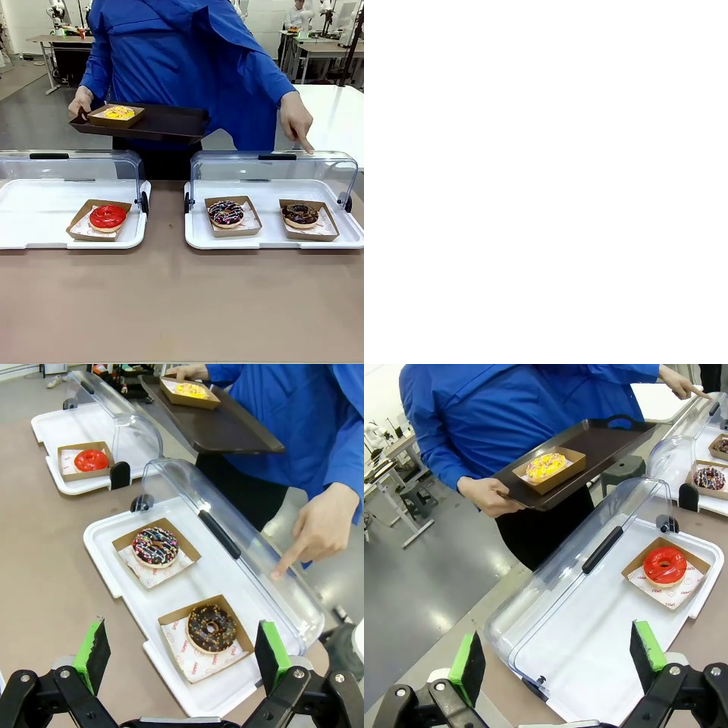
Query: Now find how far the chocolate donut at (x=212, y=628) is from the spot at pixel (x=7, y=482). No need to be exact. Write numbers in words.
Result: sixty-three centimetres
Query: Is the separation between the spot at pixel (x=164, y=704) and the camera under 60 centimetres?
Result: yes
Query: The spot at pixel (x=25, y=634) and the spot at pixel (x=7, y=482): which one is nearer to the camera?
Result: the spot at pixel (x=25, y=634)
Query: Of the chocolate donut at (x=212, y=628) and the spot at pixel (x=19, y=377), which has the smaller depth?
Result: the chocolate donut at (x=212, y=628)
